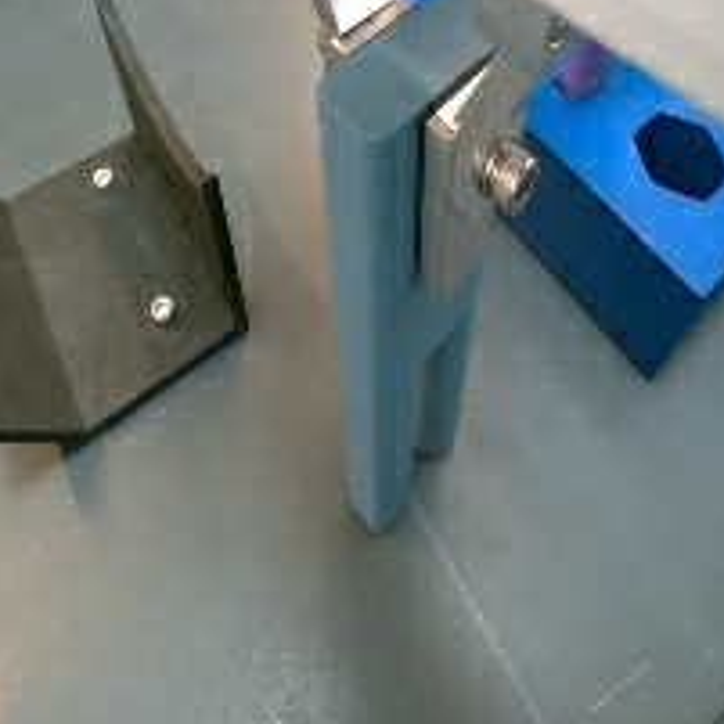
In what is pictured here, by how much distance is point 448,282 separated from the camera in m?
0.141

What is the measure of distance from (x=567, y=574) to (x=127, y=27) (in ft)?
1.157

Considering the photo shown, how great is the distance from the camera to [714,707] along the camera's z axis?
204mm

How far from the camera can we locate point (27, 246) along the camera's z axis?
279 millimetres

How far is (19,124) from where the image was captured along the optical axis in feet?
1.061

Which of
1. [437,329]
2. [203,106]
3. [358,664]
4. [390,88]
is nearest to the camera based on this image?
[390,88]

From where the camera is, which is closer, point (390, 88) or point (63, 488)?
point (390, 88)

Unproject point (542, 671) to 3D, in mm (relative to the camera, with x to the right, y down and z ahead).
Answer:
(67, 87, 210)

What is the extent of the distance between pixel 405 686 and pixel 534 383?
115mm

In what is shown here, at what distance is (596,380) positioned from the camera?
0.259m

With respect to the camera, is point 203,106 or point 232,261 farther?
point 203,106

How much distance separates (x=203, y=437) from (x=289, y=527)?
0.163ft

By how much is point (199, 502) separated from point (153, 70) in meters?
0.217

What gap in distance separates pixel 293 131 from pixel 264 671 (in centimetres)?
21.6

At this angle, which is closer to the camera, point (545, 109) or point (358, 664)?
point (358, 664)

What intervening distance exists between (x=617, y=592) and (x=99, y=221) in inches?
10.70

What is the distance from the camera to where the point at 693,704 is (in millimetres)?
204

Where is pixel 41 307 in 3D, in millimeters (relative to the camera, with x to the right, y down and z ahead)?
(-148, -19, 265)

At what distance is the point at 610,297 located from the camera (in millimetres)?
255

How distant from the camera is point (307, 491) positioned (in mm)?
238

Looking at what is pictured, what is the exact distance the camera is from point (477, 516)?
233mm

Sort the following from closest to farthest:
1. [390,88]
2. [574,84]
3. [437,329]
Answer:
[390,88] < [437,329] < [574,84]

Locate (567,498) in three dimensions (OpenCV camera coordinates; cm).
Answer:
(8.7, 4.3, 23.6)
